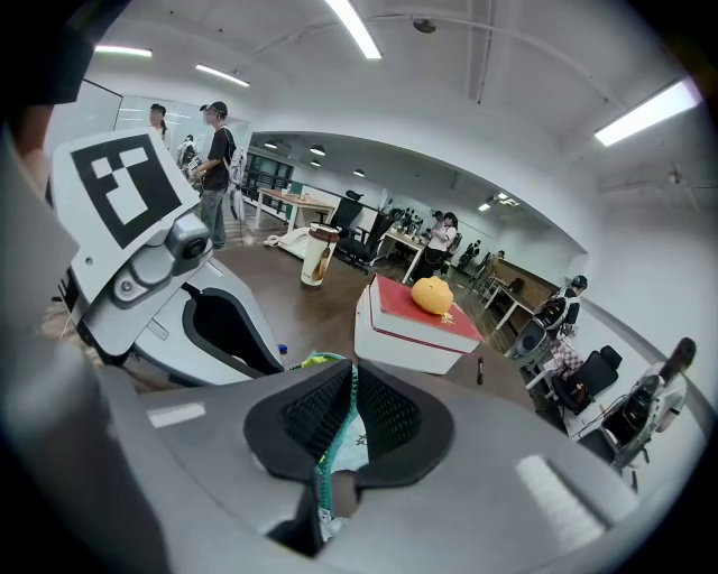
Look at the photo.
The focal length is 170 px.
In this photo, of the point at (x=350, y=241) and the point at (x=471, y=297), the more distant one is the point at (x=471, y=297).
The real-world distance between the point at (x=350, y=241) and the point at (x=488, y=372) is approximately 2.34 m.
The camera sees the point at (x=476, y=209) at a depth of 4.33 m.
Comparing how far the point at (x=217, y=364) and the point at (x=458, y=179) are from the camera, the nearer is the point at (x=217, y=364).
Of the point at (x=488, y=372) and the point at (x=463, y=227), the camera is closer to the point at (x=488, y=372).
The segment joining the point at (x=471, y=297) and the point at (x=458, y=179) has a length of 3.48 m.
A straight line from the point at (x=463, y=227) to the point at (x=476, y=209) would be 0.68 m long.
